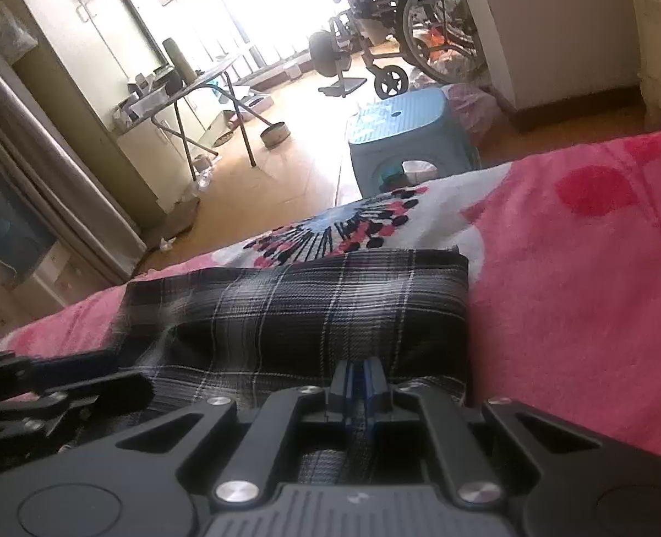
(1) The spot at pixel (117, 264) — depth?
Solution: Somewhere near 1.5 m.
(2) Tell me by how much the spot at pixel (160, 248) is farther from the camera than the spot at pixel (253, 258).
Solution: I'd say 1.5 m.
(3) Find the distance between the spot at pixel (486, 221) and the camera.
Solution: Depth: 0.2 m.
